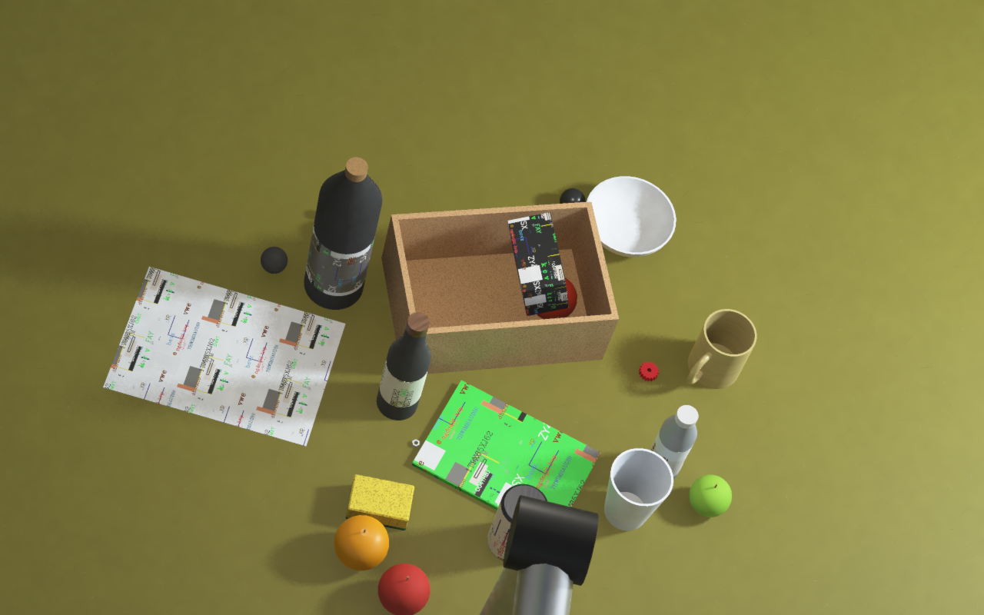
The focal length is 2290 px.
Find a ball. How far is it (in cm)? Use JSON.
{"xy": [274, 260], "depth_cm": 333.1}
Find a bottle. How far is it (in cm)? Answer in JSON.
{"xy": [343, 237], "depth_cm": 317.8}
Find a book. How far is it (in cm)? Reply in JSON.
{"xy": [502, 451], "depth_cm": 326.4}
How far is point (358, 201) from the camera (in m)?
3.133
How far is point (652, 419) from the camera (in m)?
3.341
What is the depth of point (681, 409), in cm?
316.8
